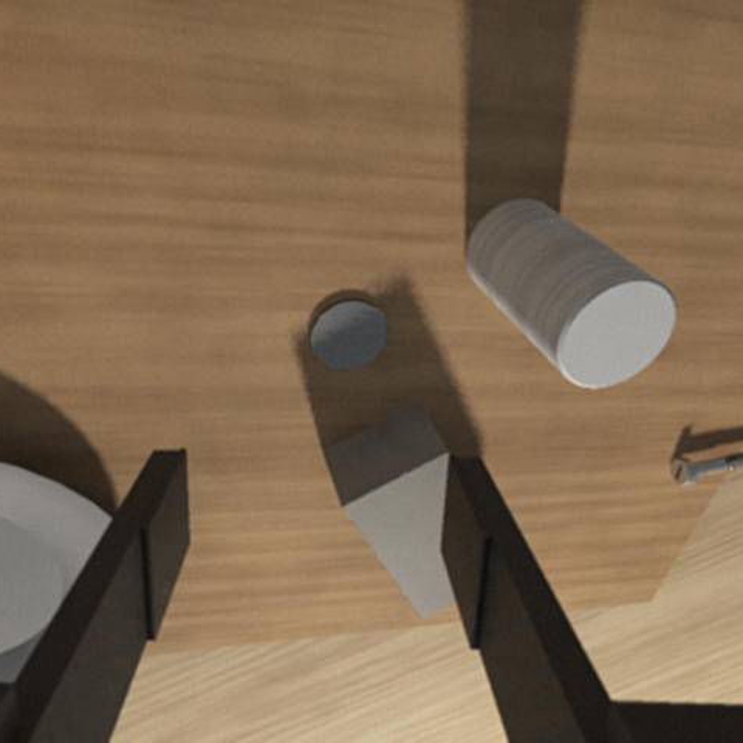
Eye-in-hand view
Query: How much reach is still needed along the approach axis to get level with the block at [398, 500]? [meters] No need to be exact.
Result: approx. 0.10 meters
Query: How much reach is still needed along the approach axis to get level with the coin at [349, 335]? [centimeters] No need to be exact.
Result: approx. 11 centimeters
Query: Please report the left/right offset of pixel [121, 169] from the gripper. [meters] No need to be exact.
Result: 0.05 meters left
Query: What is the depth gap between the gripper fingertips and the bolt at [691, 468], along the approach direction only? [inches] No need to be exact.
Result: approx. 6 inches
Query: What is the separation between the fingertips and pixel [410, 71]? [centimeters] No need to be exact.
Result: approx. 12 centimeters
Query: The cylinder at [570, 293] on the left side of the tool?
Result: no
